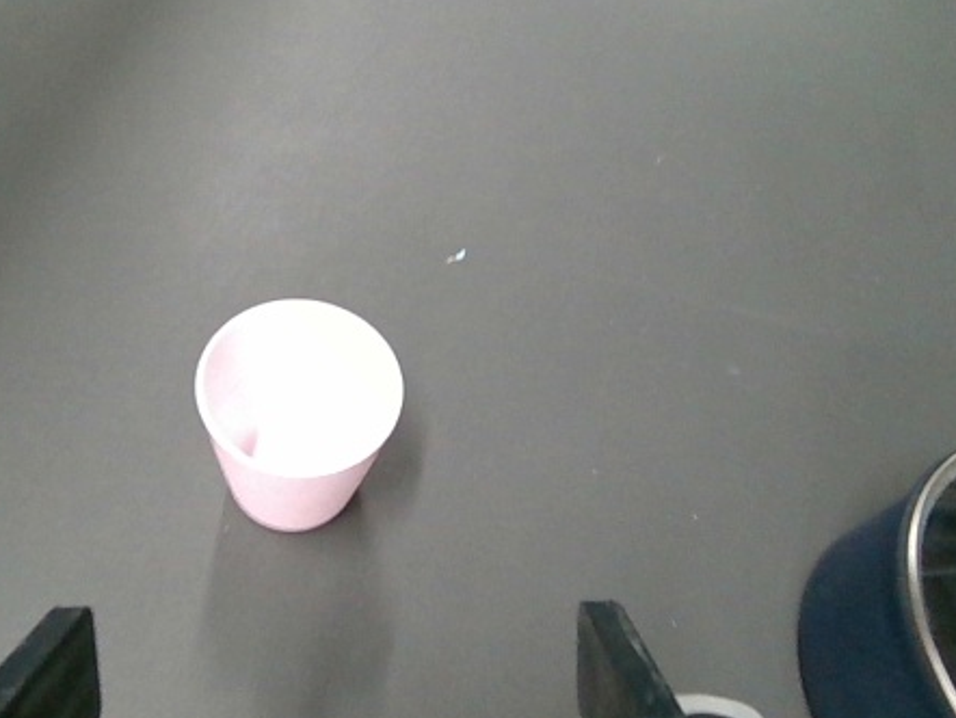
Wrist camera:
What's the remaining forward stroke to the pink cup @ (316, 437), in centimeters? 21.4cm
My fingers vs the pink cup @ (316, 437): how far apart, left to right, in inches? 1.0in left
